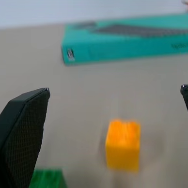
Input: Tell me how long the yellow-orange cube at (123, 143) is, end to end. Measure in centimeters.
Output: 4.8 cm end to end.
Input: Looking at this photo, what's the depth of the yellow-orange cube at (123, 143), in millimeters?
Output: Somewhere near 169 mm.
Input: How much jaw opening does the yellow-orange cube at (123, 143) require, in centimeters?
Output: Around 3.1 cm, I'd say.
